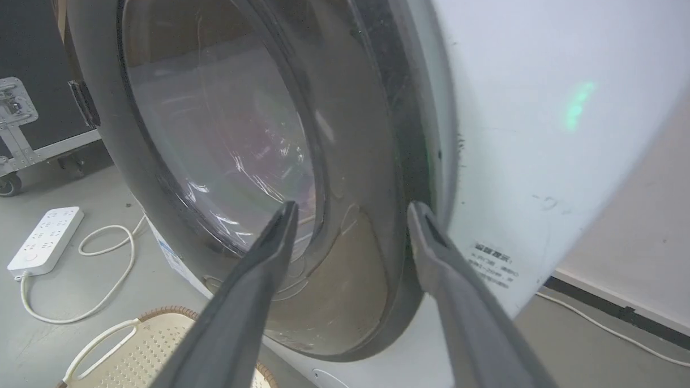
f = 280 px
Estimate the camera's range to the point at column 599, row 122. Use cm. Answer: I'd say 11 centimetres.
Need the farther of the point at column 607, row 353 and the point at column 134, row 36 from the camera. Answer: That's the point at column 607, row 353.
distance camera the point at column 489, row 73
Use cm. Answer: It's roughly 13 centimetres from the lens.
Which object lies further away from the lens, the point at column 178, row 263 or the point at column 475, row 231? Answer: The point at column 178, row 263 is deeper.
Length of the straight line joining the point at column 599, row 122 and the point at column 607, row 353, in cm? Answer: I get 80 centimetres.
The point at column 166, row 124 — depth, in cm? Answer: Its depth is about 35 centimetres.
